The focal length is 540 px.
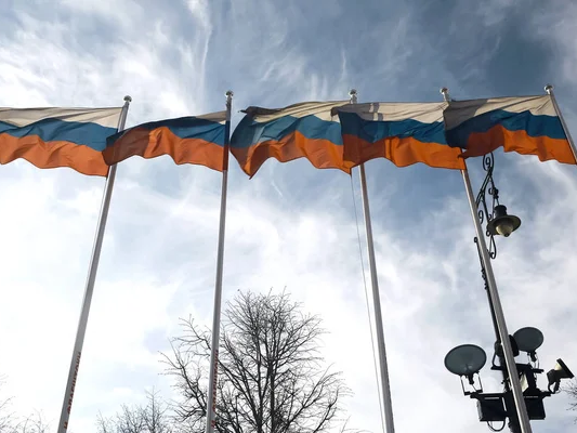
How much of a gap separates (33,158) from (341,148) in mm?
6700

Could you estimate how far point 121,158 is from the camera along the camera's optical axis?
11.4 m

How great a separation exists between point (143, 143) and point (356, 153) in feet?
15.1

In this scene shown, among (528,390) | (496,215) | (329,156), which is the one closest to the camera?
(528,390)

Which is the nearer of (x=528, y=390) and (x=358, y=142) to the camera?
(x=528, y=390)

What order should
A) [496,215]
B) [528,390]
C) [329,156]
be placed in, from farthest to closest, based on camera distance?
[329,156]
[496,215]
[528,390]

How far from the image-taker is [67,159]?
11.5 meters

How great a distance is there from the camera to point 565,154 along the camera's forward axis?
452 inches

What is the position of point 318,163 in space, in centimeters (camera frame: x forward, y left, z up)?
(1151, -65, 112)

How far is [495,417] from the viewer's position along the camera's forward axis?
800cm

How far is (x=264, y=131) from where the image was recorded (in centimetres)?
1171

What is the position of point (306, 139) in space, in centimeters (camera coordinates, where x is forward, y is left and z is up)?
(1172, -40, 169)

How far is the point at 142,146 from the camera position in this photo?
11597 millimetres

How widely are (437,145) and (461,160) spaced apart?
0.59 m

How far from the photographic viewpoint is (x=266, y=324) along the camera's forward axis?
66.0 feet

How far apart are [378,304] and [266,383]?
9.50 m

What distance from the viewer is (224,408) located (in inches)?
687

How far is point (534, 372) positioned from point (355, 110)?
626cm

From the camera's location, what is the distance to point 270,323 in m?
20.2

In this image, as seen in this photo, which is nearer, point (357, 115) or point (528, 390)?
point (528, 390)

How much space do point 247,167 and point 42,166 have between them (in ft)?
14.6

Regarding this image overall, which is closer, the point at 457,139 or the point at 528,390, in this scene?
the point at 528,390

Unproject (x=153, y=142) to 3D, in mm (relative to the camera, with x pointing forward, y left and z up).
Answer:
(11673, 2959, 1621)
